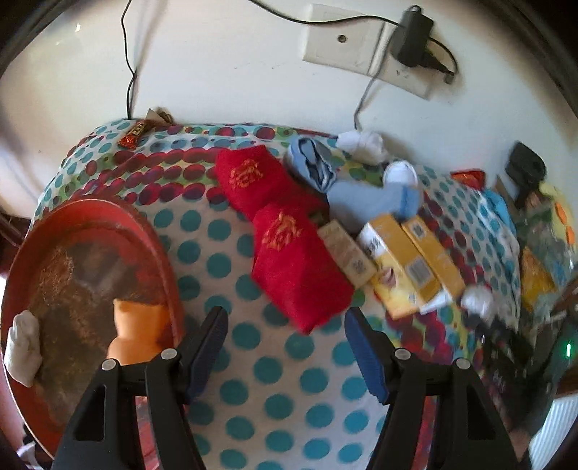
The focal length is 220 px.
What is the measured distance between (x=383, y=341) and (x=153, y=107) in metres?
0.42

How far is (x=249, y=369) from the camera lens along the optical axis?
0.16m

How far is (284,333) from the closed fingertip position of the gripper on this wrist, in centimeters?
6.0

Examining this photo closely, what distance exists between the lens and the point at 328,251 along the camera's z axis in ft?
0.57

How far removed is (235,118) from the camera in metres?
0.29

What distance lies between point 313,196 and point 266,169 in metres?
0.06

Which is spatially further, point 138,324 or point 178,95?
point 178,95

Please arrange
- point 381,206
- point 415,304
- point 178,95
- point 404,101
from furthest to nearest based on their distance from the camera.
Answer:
1. point 178,95
2. point 404,101
3. point 381,206
4. point 415,304

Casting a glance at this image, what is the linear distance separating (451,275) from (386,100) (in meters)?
0.24

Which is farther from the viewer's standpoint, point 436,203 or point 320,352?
point 436,203

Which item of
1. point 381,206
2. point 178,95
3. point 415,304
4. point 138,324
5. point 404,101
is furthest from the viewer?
point 178,95

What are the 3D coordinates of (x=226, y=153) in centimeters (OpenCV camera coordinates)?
(-5.8, -9.5, 20.1)

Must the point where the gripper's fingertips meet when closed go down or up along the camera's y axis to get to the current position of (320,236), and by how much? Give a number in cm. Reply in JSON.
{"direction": "up", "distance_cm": 4.6}

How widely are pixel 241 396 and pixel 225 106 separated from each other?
35.9 cm

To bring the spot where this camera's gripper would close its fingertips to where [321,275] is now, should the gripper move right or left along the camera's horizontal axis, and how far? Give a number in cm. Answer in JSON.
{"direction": "right", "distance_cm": 2.5}

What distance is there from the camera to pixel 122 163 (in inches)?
9.50

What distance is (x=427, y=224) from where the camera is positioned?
0.25 metres

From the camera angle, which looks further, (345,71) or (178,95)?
(178,95)

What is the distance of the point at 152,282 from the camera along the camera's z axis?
18.2cm

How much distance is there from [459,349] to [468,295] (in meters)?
0.06

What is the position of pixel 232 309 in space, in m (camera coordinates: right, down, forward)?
(-0.046, 0.052, 0.183)

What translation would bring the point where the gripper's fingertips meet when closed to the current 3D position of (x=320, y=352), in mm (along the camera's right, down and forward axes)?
(30, 53, 43)

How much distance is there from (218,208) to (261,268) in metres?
0.10

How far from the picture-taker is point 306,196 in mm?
219

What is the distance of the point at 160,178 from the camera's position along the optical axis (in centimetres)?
23.9

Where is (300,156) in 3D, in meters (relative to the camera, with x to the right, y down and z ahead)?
(0.014, -0.091, 0.204)

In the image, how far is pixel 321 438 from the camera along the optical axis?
0.14 m
